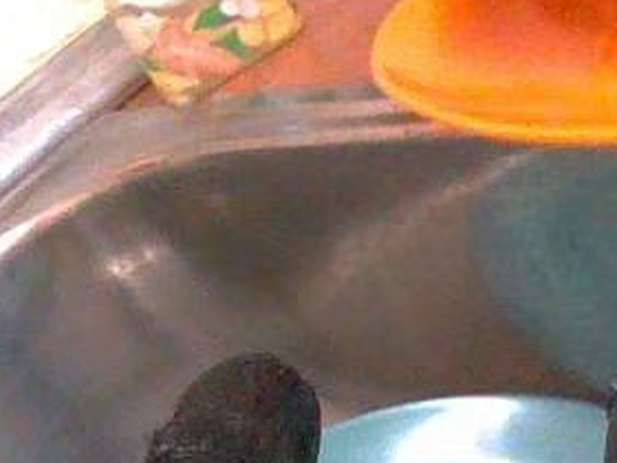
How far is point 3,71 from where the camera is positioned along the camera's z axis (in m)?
0.477

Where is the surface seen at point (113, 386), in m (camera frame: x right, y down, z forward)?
(-0.084, 0.068, 0.389)

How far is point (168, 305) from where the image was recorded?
1.260 feet

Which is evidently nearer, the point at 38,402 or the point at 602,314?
the point at 602,314

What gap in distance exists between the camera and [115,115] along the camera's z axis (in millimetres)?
433

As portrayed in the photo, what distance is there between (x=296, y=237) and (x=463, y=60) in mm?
118

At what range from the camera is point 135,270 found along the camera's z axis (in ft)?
1.245

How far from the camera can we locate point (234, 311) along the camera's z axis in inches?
15.03

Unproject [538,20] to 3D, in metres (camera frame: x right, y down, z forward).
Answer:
(0.065, -0.059, 0.253)

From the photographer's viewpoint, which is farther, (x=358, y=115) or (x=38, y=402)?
(x=38, y=402)

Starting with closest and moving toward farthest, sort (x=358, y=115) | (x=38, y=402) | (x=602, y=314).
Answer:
1. (x=602, y=314)
2. (x=358, y=115)
3. (x=38, y=402)

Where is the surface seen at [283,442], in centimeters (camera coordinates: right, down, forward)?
(-0.2, 2.0, 8.5)

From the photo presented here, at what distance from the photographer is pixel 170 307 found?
38.5cm

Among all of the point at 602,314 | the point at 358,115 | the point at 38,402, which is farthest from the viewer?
the point at 38,402

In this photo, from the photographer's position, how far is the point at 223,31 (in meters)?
0.410

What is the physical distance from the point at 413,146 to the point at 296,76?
12.1 centimetres

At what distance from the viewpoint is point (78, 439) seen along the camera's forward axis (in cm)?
38.5

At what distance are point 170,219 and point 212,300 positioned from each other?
0.129 feet

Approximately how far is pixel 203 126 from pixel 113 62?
0.123 meters

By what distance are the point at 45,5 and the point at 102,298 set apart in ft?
0.618

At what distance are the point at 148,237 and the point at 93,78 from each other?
0.420 ft

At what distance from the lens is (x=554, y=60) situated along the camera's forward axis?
0.756 ft
